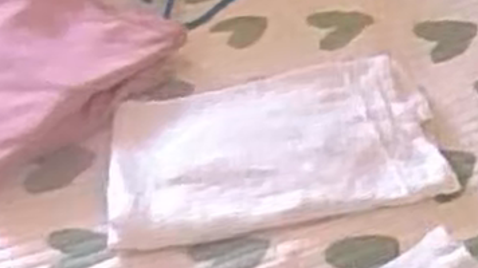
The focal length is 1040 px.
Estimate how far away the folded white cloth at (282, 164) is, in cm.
66.9
